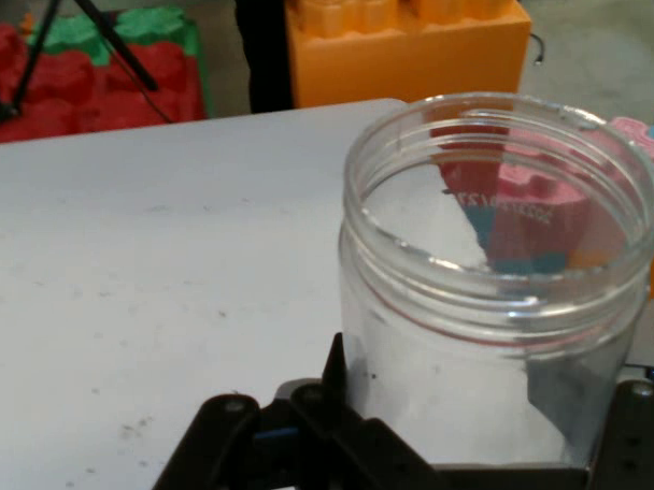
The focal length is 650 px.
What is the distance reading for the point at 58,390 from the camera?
0.505 m

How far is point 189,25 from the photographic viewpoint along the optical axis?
3.850 ft

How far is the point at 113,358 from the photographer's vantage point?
0.526 m

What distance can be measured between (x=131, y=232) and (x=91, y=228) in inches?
1.70

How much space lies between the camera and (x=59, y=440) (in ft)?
1.548

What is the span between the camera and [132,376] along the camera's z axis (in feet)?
1.677

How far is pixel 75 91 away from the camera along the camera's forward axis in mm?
1003

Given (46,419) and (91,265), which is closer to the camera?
(46,419)

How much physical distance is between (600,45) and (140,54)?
4.953 feet

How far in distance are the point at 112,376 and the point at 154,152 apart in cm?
32.1

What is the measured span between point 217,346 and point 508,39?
1.926ft

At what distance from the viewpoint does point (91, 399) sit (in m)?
0.497

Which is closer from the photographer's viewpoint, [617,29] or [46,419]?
[46,419]

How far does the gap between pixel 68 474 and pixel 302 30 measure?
2.008 feet

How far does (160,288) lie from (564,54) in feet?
5.765

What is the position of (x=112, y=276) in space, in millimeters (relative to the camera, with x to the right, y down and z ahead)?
(-197, 29, 598)

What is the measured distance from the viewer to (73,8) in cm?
120.6

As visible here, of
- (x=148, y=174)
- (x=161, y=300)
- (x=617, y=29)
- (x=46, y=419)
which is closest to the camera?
(x=46, y=419)

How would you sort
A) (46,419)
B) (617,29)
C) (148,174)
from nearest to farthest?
(46,419) < (148,174) < (617,29)

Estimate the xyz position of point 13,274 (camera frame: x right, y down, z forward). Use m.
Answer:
(-0.290, 0.027, 0.607)

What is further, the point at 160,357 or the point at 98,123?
the point at 98,123

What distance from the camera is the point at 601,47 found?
2.000 metres

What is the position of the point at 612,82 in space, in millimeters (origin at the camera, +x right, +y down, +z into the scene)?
(801, -458, 1851)
